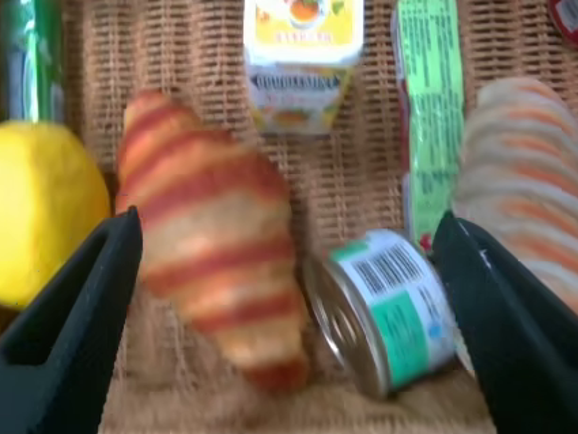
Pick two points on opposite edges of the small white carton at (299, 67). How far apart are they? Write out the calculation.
Physical size ~ 3.8 cm
Edges: (245, 67), (354, 67)
Apparent size = 354 - 245 = 109 px
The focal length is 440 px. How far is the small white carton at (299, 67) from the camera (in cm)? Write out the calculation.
Depth = focal length * physical size / apparent size = 440 * 3.8 / 109 = 15.3 cm
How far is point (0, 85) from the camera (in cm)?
22.7
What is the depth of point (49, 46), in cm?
22.8
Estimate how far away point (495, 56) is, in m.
0.240
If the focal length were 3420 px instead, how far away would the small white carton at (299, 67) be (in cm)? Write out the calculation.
Depth = focal length * physical size / apparent size = 3420 * 3.8 / 109 = 119.2 cm
